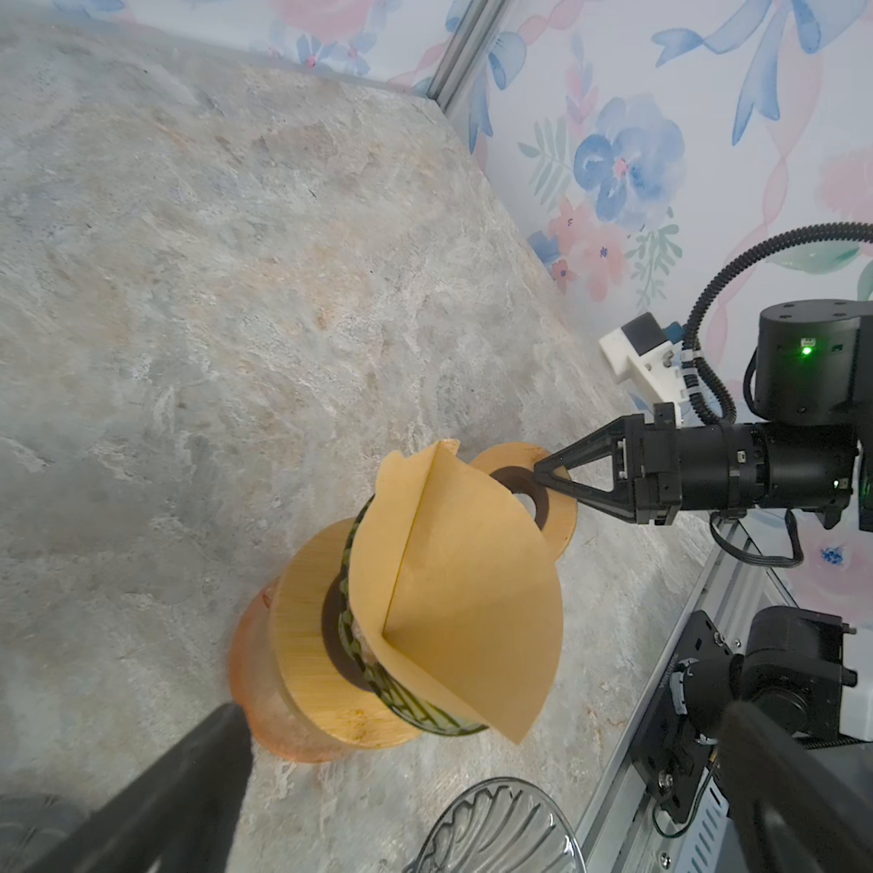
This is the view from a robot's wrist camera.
the tan paper cone filter at (460, 575) lateral offset from jaws: left: 0.01 m
camera depth of the tan paper cone filter at (460, 575): 0.21 m
